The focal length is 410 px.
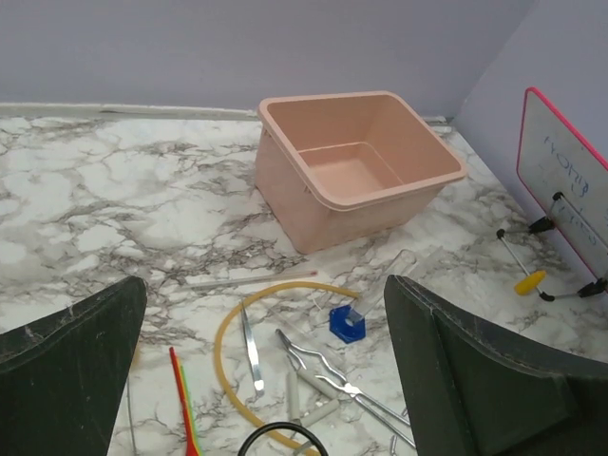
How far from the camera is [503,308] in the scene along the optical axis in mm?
693

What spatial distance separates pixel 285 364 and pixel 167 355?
14.1cm

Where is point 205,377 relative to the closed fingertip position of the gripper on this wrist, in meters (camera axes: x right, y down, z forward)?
(-0.099, 0.150, 0.313)

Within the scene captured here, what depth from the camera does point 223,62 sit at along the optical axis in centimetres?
72.6

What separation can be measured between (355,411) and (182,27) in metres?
0.62

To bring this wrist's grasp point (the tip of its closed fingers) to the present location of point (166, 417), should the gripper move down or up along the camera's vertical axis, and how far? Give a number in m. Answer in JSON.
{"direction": "down", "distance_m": 0.179}

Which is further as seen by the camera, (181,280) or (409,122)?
(409,122)

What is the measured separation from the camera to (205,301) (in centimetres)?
52.1

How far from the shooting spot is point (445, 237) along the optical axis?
75.8cm

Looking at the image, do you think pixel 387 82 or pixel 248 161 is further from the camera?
pixel 387 82

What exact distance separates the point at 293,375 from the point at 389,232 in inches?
12.82

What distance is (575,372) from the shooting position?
61 millimetres

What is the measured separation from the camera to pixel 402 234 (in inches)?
28.66

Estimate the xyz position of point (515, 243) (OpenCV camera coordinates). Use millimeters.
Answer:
(412, 31, 817)

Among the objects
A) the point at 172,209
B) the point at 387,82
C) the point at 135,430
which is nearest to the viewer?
the point at 135,430

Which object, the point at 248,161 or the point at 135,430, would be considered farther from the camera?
the point at 248,161

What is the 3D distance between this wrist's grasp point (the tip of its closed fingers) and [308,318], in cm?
42.0

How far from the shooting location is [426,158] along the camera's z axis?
70.1cm

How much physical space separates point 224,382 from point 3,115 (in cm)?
52.4

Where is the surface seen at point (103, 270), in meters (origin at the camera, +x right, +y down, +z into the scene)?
(-0.251, 0.053, 0.501)

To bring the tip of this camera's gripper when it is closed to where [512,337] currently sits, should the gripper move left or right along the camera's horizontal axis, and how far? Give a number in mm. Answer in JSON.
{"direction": "right", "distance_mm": 59}

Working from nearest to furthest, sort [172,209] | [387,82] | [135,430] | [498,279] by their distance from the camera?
[135,430]
[172,209]
[498,279]
[387,82]

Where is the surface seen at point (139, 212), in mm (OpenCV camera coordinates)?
(-235, -22, 574)

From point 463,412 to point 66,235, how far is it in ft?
1.79

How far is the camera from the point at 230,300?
53.4 cm

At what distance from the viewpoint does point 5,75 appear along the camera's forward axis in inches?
23.74

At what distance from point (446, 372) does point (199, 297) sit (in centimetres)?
46.0
